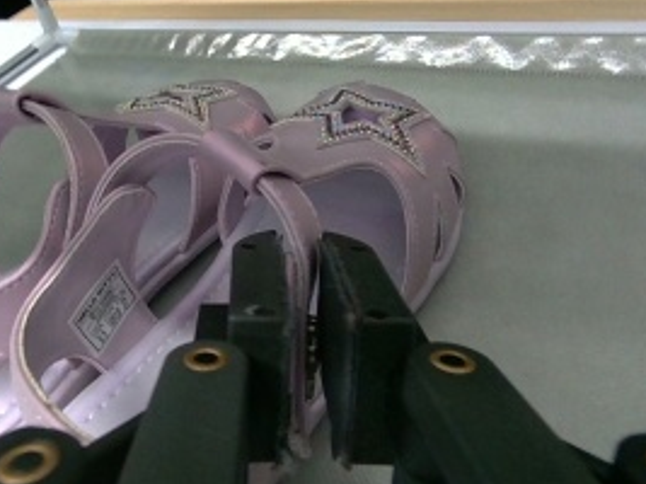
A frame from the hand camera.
Operator: Check: the spot at pixel (642, 192) nearer than 11 centimetres to camera?
Robot: Nope.
Operator: depth of the spot at pixel (95, 238)
Use cm. Leave out the unit.
Robot: 11
Operator: Of the spot at pixel (526, 255) and the spot at pixel (627, 347), which lies nearer to the camera?
Robot: spot at pixel (627, 347)
Operator: Guess how far the spot at pixel (85, 52) is from the lens. Use cm. Leave out the unit.
Robot: 33
Operator: What's the depth to the spot at pixel (463, 209) (cm)? Leave out the unit.
Robot: 19
Operator: Give me the range from the camera to the spot at pixel (610, 260). Use cm. Leave out the unit.
Robot: 17
Operator: Find the real distance, not the image one, between the spot at pixel (627, 347) and the spot at pixel (463, 209). Use cm. Leave out the unit.
Robot: 6
Operator: Judging from the image, how far is the spot at pixel (95, 238) from the spot at pixel (85, 52) (cm)? Leave out the unit.
Robot: 28
